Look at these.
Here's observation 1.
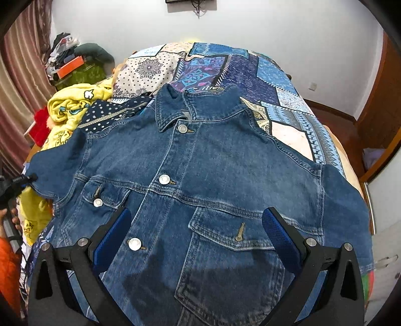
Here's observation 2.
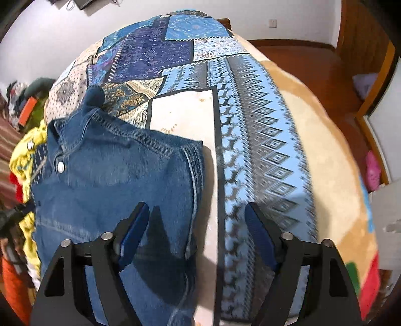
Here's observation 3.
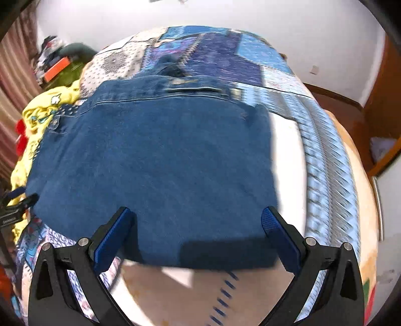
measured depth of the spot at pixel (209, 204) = 11.9 cm
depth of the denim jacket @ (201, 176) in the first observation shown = 22.4 cm
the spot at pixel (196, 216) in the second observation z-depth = 13.1 cm
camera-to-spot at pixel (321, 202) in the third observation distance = 12.5 cm
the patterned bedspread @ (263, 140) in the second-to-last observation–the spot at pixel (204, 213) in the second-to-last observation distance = 8.6 cm
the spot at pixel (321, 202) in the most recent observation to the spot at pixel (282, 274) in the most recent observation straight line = 8.6 cm
